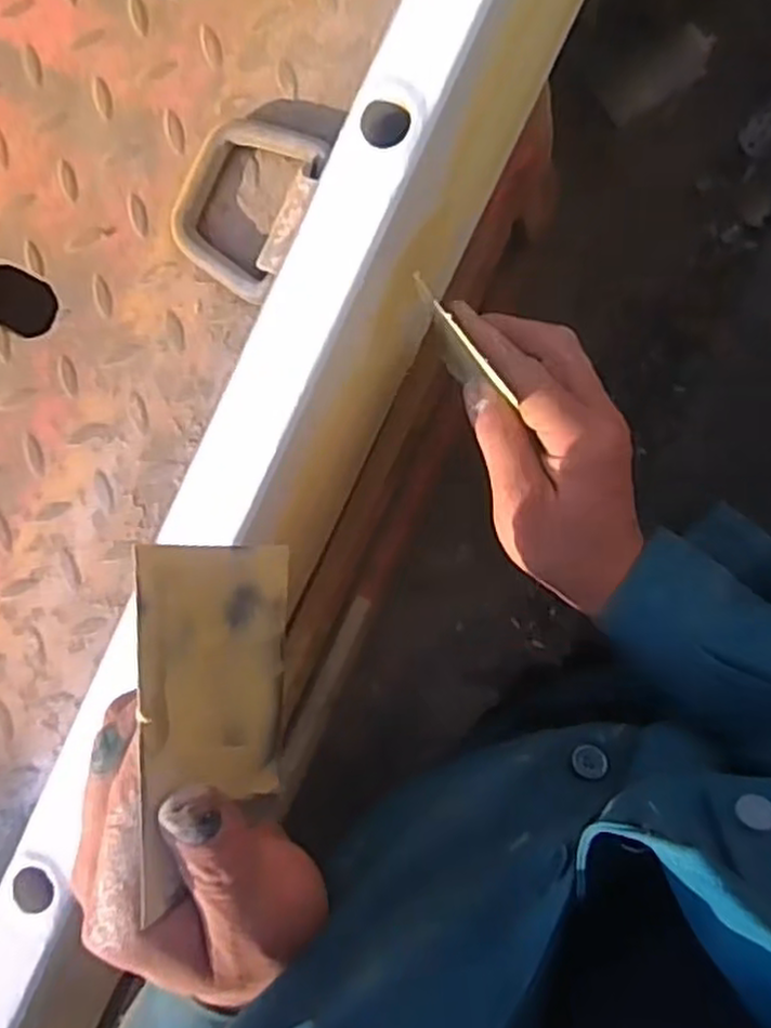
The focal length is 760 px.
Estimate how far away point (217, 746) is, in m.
0.27
